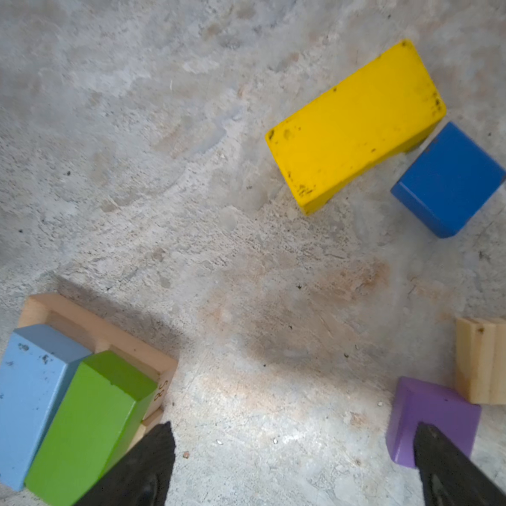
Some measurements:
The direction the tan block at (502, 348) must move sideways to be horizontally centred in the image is left.
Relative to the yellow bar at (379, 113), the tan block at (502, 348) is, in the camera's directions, 5.1 cm right, 7.9 cm down and 1.2 cm forward.
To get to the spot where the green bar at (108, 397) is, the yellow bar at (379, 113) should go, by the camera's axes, 10.6 cm left, 9.9 cm down and 1.8 cm forward.
